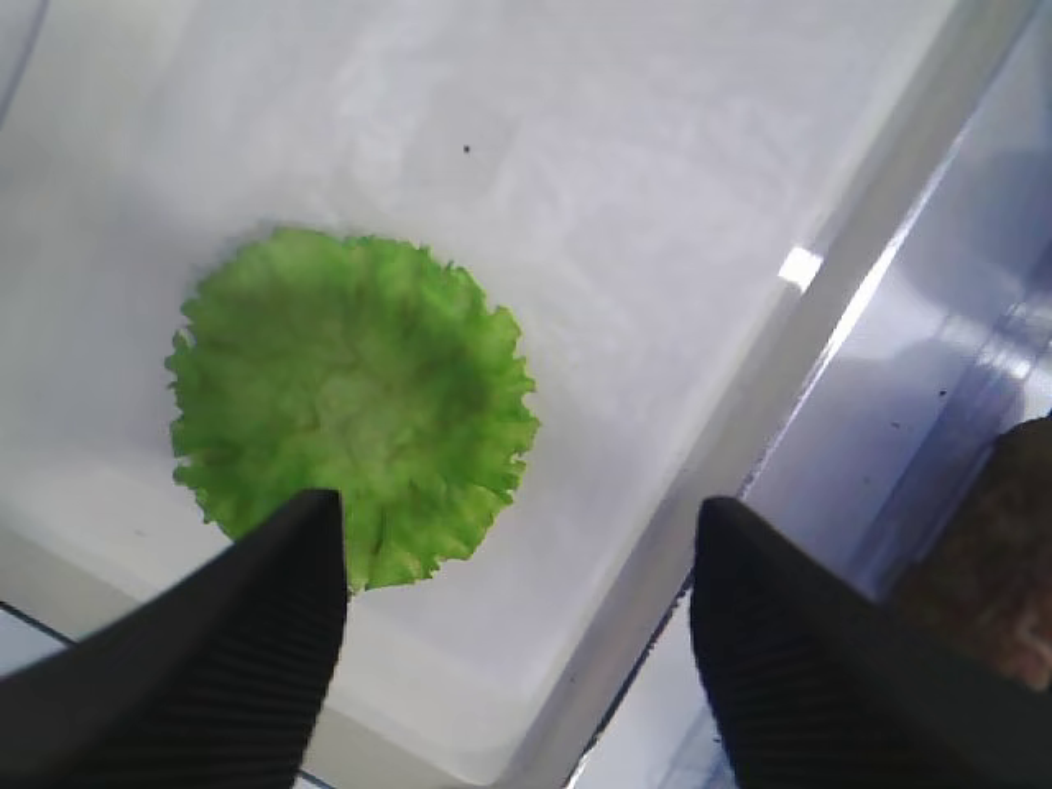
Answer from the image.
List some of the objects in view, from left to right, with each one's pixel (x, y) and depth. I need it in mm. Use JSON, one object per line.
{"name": "green lettuce leaf", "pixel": [377, 372], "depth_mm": 252}
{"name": "white plastic tray", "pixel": [635, 183], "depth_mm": 252}
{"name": "clear plastic container", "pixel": [941, 350], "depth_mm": 252}
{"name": "brown food item", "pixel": [983, 589], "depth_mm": 206}

